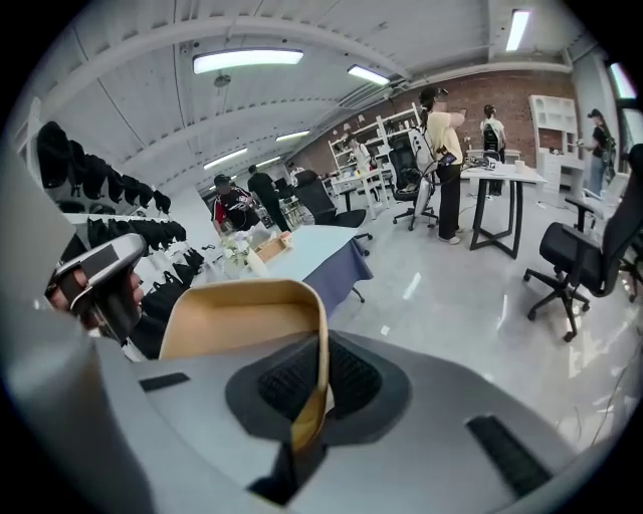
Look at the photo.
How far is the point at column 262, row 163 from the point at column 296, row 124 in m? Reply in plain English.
The distance is about 2.1 m.

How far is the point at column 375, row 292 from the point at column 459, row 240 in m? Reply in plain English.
The distance is about 1.1 m.

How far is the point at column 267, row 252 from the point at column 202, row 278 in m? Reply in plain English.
The distance is about 1.3 m.

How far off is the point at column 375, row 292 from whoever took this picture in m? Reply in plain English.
Around 1.3 m.

